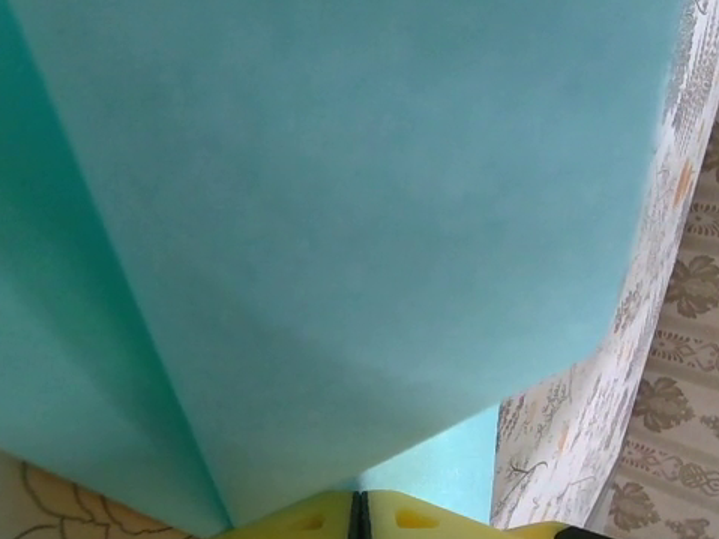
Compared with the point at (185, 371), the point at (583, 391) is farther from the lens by 9.7 inches.
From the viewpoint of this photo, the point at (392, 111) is 2.3 inches away.
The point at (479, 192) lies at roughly 2.7 inches from the camera.
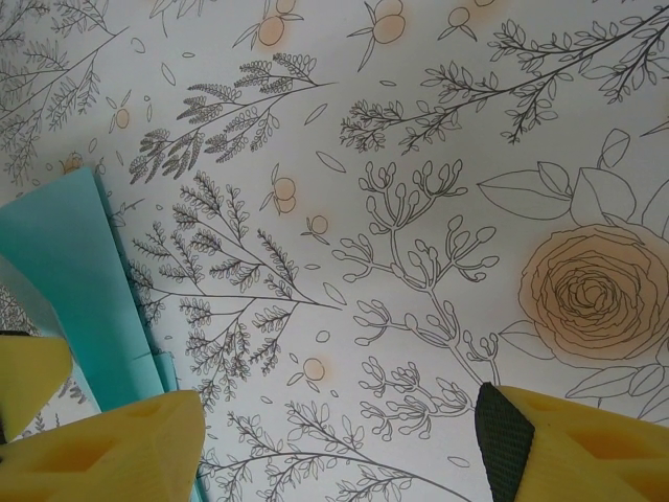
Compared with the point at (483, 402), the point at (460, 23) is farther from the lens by 1.4 inches.
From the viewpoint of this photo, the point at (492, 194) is 4.9 inches away.
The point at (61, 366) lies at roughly 6.2 inches from the camera.
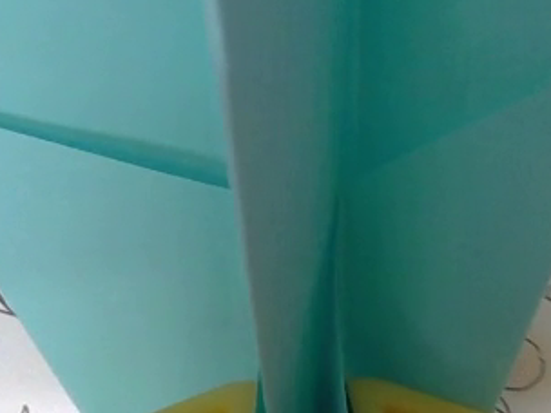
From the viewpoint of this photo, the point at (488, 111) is 3.8 inches away.
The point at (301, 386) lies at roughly 3.3 inches from the camera.
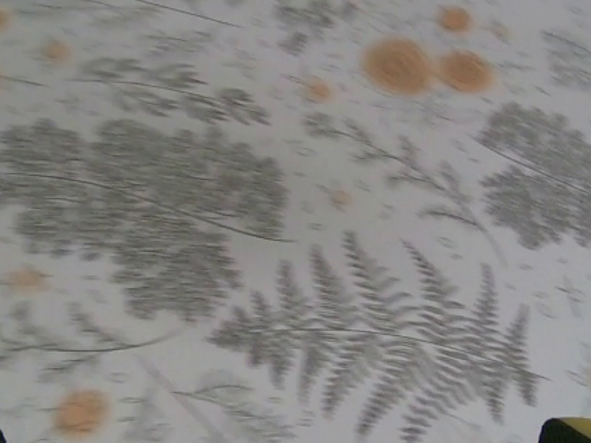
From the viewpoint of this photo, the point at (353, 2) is 13.3 inches away.
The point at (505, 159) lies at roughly 12.3 inches from the camera.
